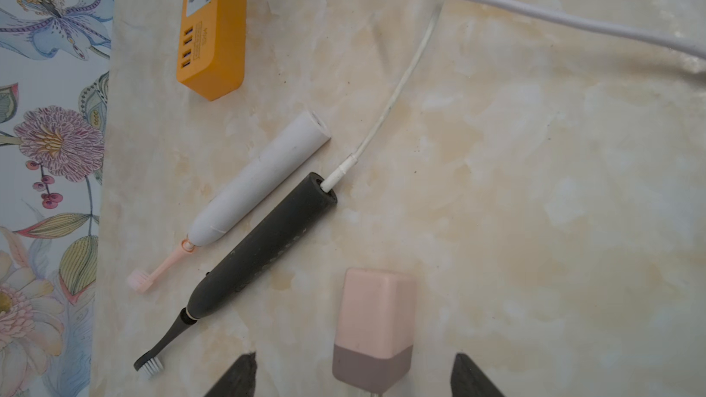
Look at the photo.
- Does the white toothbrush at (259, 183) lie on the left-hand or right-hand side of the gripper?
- Left.
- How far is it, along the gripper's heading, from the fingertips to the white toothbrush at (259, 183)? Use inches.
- 4.8 inches.
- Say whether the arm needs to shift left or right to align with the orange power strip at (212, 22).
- Left.
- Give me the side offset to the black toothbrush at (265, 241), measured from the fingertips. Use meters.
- Left 0.056 meters.
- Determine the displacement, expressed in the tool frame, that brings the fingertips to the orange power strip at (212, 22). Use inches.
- Left 4.6 inches / up 4.2 inches / forward 8.4 inches.
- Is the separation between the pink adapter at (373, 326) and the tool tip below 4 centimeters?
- Yep.
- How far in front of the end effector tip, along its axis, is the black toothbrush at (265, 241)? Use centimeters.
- 9.2 centimeters.
